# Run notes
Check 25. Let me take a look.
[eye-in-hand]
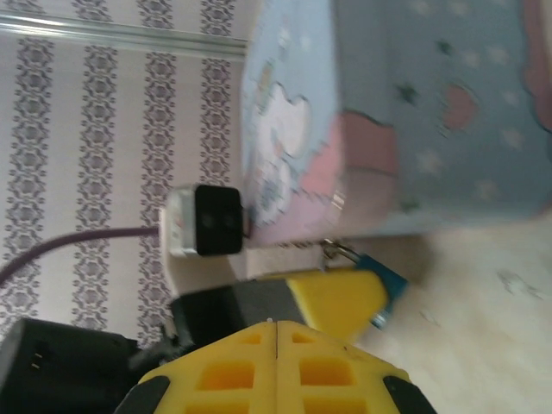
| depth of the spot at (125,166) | 78cm. |
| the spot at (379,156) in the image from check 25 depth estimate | 9cm. |
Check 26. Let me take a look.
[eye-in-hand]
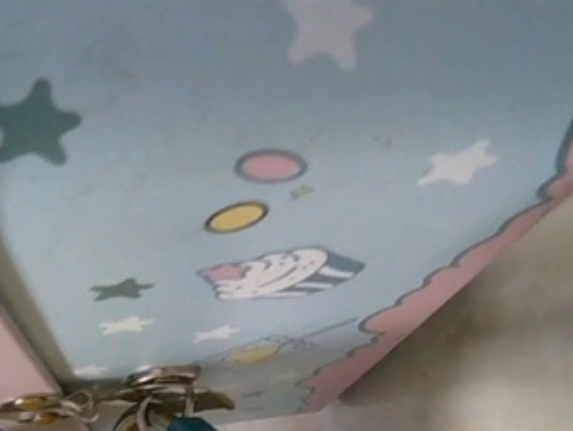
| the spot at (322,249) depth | 8cm. |
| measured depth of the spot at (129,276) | 8cm. |
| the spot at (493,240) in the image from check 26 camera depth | 9cm. |
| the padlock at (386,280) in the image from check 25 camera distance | 15cm. |
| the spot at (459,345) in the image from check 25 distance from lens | 14cm. |
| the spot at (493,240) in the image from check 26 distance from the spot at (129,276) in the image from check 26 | 4cm. |
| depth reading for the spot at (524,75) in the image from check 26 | 6cm. |
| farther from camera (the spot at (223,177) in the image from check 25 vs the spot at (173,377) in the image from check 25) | The spot at (223,177) in the image from check 25. |
